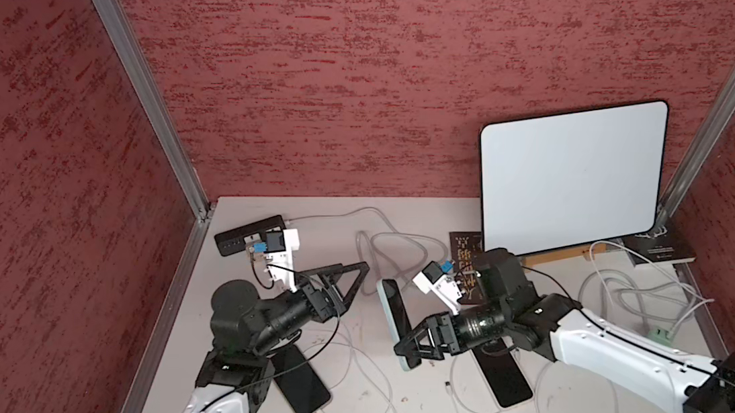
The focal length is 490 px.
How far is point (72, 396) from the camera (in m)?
0.80
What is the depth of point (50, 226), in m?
0.75
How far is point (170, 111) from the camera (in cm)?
106.2
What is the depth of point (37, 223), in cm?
72.8
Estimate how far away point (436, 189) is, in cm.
123.6
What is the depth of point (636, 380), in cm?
53.0
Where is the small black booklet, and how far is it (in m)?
(665, 244), 1.151 m
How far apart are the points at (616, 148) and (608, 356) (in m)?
0.63
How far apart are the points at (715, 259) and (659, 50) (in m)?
0.47
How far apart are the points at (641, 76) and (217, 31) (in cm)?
84.5
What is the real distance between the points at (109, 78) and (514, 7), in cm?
75.8
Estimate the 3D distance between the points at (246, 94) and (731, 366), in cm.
96.8
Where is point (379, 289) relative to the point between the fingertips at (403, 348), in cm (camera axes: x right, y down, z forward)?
-3.7, -9.7, -1.8
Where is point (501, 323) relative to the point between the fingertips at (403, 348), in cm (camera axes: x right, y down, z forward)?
14.4, -5.1, -6.9
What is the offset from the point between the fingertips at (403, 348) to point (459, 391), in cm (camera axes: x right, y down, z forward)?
10.4, 11.2, 15.2
